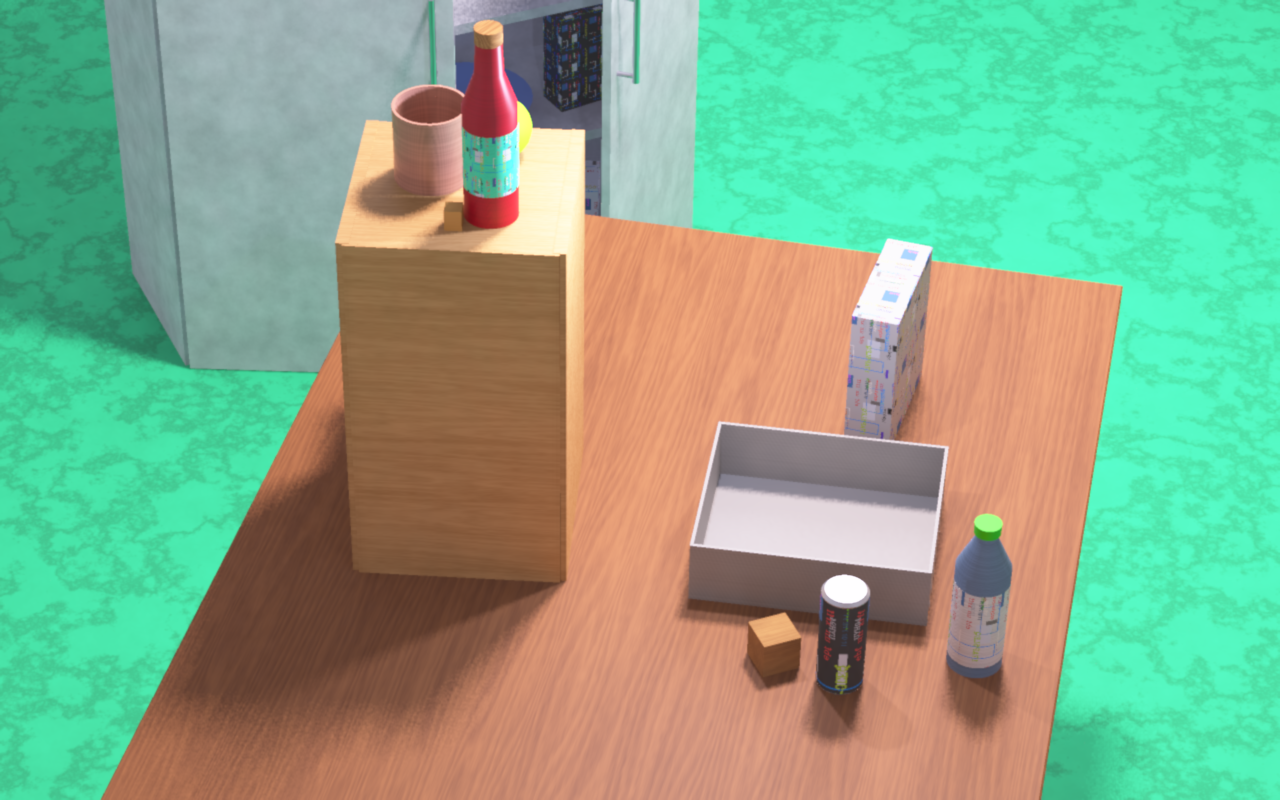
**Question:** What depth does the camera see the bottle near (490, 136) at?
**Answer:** 3.21 m

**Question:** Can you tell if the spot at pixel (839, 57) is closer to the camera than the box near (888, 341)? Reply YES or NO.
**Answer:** NO

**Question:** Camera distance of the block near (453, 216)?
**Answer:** 3.26 m

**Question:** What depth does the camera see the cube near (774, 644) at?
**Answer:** 3.37 m

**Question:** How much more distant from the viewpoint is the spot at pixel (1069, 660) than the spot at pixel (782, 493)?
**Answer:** 0.81 m

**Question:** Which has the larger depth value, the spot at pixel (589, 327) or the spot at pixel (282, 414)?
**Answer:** the spot at pixel (282, 414)

